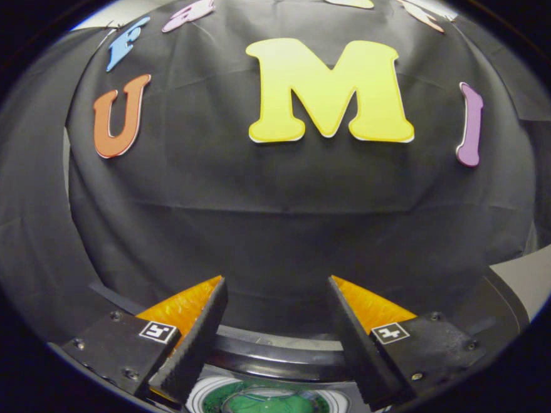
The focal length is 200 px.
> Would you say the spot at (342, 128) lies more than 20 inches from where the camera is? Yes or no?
No
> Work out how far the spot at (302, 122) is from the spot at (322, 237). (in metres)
0.305 metres
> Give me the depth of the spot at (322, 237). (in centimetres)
47.3 centimetres
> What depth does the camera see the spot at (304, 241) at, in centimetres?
48.3 centimetres
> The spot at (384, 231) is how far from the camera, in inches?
17.5 inches
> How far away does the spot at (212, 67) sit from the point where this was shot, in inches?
14.7 inches
